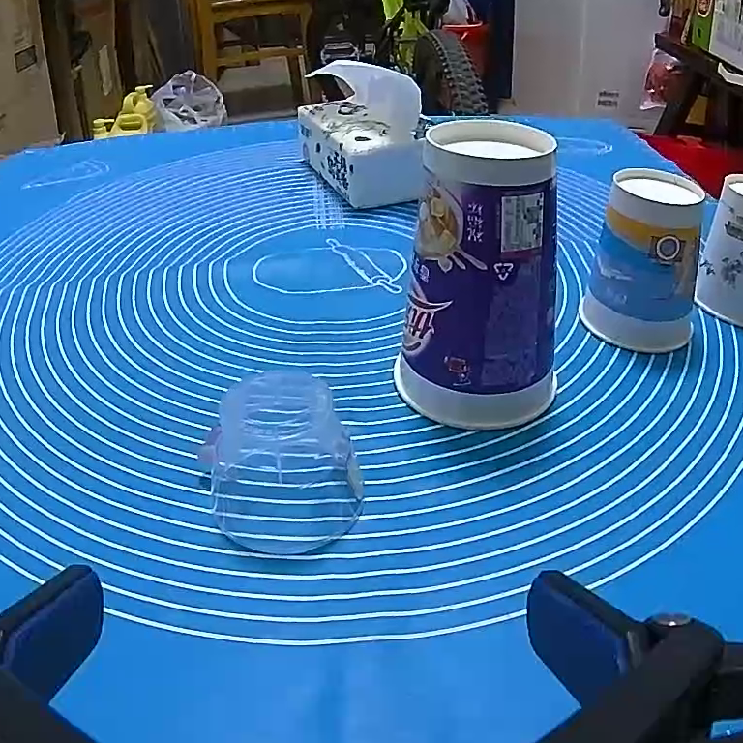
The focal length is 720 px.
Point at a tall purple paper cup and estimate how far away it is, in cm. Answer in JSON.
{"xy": [478, 277], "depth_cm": 28.5}
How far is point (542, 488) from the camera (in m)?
0.290
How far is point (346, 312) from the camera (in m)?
0.409
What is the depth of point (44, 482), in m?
0.308
